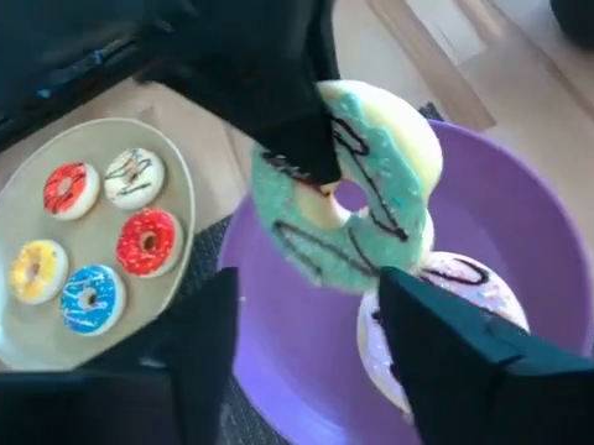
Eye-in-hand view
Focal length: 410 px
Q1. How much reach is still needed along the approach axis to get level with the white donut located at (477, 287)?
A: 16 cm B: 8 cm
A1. B: 8 cm

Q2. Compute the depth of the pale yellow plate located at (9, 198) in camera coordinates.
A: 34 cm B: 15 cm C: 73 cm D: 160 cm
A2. A: 34 cm

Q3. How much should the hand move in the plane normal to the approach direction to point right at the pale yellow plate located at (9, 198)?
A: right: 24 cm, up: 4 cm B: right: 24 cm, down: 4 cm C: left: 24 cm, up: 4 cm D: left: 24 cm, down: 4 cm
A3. D: left: 24 cm, down: 4 cm

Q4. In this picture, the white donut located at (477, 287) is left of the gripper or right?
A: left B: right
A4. B: right

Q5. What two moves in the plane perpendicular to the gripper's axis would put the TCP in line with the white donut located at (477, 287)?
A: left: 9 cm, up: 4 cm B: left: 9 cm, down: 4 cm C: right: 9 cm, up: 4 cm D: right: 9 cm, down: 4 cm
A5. D: right: 9 cm, down: 4 cm

